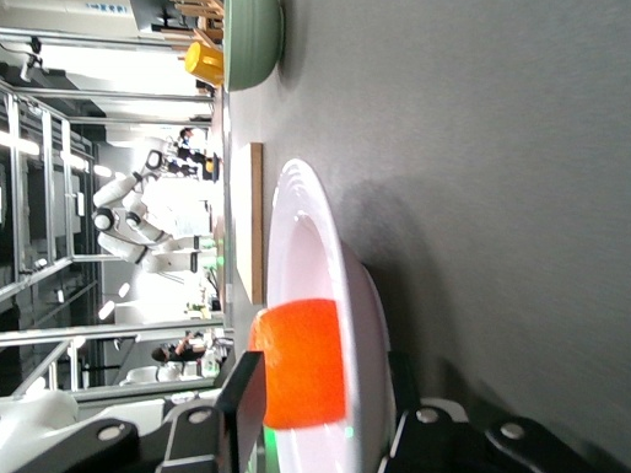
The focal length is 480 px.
more distant: the plate seen at (367, 344) or the point at (551, 130) = The plate seen at (367, 344)
the point at (535, 336) z distance from camera = 0.122 meters
more distant of the point at (85, 431) / the orange seen at (302, 364) = The orange seen at (302, 364)
the point at (394, 114) distance from lens = 0.209 meters
depth order the point at (339, 10) vs the point at (451, 144) - farther = The point at (339, 10)
3D dist the orange seen at (302, 364) to the point at (551, 130) = 0.139 meters
